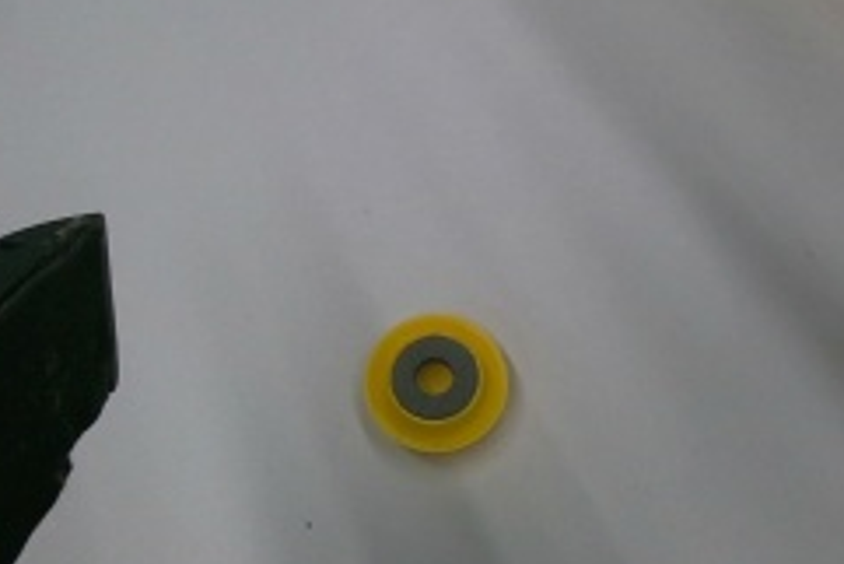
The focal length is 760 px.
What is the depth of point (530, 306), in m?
0.173
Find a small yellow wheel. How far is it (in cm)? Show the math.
Location: (439, 366)
Opposite edges: (365, 383), (506, 383)
Apparent size = 506 - 365 = 141 px
Real size ≈ 2.9 cm
Distance from the camera = focal length * real size / apparent size = 760 * 2.9 / 141 = 15.6 cm
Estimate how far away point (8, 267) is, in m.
0.075
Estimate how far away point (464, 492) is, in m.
0.151
